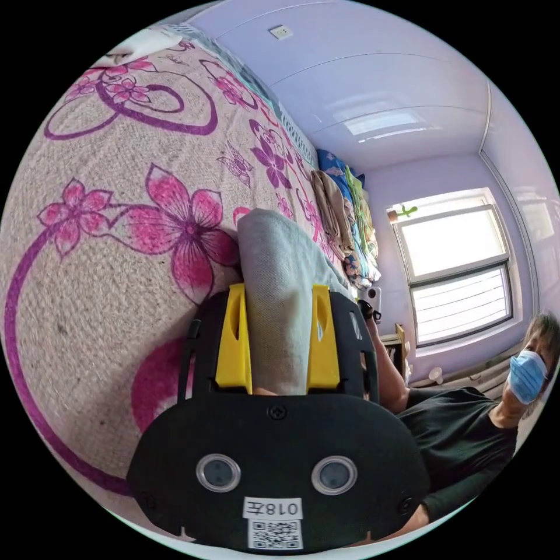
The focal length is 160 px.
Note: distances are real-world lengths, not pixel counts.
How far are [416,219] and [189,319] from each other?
1.987 metres

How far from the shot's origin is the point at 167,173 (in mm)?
111

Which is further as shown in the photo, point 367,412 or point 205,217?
point 205,217

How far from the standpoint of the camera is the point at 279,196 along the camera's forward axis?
0.326 meters

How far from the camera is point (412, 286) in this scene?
52.82 inches

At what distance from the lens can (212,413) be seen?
44 mm

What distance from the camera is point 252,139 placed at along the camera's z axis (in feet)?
0.890

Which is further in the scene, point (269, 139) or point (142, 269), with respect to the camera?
point (269, 139)

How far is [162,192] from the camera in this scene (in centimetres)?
10.7

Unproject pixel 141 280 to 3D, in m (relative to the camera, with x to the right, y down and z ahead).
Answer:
(-0.095, -0.003, 0.087)

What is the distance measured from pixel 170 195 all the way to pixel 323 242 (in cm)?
52.1

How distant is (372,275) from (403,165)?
57.20 inches

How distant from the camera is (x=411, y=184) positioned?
1212mm

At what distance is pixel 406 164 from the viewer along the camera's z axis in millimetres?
1213

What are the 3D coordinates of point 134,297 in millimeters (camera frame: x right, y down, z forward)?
(-96, 8, 80)

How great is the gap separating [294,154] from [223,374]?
0.784m

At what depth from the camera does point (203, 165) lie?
15.4 centimetres

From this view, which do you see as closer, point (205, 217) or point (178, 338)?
point (178, 338)

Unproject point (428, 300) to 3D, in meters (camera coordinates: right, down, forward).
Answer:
(1.467, 0.156, 1.251)

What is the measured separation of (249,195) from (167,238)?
16.5cm

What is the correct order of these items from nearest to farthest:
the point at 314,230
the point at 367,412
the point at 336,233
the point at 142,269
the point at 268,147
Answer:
the point at 367,412 < the point at 142,269 < the point at 268,147 < the point at 314,230 < the point at 336,233

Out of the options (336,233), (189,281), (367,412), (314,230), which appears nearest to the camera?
(367,412)

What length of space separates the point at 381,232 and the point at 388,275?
42.8cm
